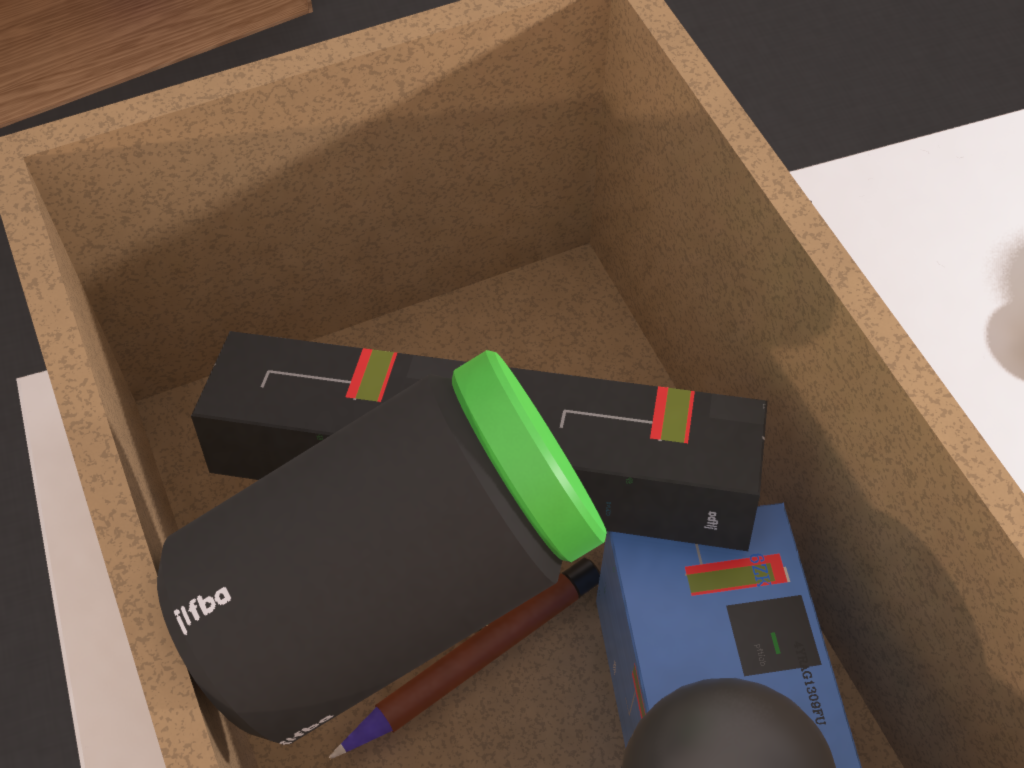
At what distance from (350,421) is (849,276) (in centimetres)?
18.5

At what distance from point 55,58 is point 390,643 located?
5.232 feet

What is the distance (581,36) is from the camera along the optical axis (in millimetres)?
532

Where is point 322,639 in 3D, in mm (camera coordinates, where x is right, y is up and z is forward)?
(-52, -70, 353)

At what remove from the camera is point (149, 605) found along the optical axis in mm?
371

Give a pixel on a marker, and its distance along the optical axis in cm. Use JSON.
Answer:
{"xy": [472, 656], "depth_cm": 52.5}

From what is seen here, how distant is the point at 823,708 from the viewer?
1.483 ft

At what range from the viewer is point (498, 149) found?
0.567 metres

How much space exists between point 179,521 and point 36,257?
0.169 meters

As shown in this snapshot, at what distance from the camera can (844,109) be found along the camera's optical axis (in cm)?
171.8

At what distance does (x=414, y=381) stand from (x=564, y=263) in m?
0.180

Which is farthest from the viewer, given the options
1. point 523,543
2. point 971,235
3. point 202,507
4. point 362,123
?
point 971,235

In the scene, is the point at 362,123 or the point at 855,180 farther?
the point at 855,180

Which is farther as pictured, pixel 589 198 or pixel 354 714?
pixel 589 198

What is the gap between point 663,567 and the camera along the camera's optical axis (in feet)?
1.575

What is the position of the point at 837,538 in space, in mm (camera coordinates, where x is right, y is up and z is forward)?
(125, -59, 498)

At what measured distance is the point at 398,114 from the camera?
524 millimetres

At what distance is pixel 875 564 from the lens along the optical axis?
0.475 m
